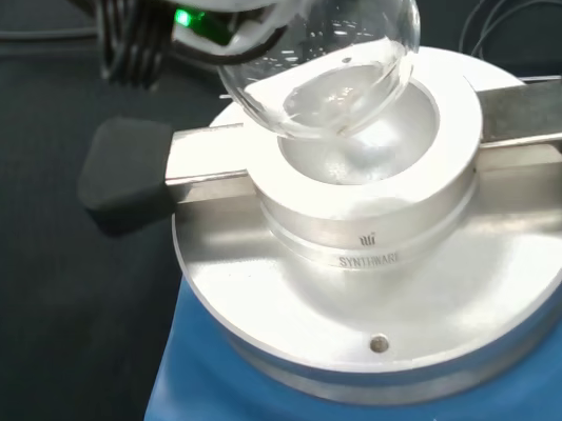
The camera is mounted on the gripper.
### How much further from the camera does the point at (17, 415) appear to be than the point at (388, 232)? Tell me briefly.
Roughly 10.6 centimeters farther from the camera.

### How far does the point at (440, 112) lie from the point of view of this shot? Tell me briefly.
Looks like 20.4 centimeters.

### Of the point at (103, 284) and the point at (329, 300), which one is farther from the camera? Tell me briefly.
The point at (103, 284) is further.

